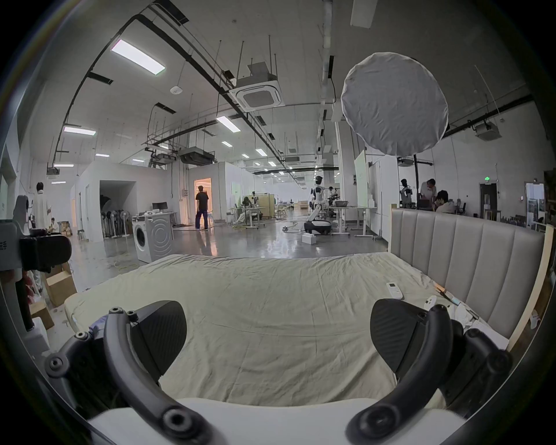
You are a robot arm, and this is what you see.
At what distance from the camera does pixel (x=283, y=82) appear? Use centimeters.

approx. 436.3 cm

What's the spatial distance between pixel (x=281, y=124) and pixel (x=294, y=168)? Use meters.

approx. 2.333 m

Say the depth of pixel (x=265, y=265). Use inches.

approx. 42.9 in

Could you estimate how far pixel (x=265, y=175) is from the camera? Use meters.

approx. 7.526 m

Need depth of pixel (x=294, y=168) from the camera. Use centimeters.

approx. 759.5 cm

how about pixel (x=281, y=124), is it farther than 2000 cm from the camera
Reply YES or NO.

NO

